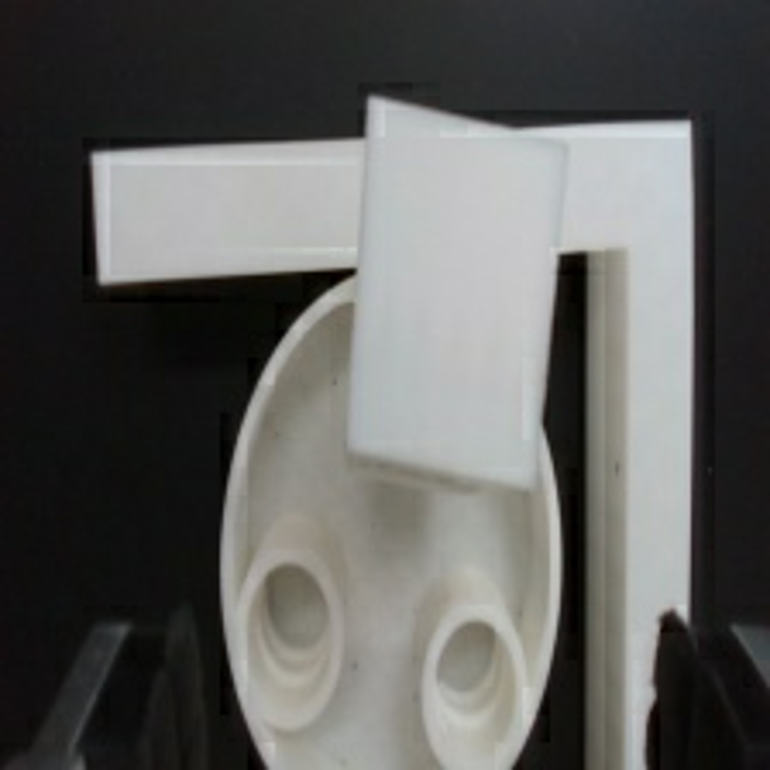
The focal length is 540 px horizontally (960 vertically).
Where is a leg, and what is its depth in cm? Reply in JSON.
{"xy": [455, 293], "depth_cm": 9.6}
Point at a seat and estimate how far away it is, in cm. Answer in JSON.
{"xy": [620, 207], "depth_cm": 15.7}
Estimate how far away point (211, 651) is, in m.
0.189
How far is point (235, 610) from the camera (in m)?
0.160
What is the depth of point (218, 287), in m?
0.180
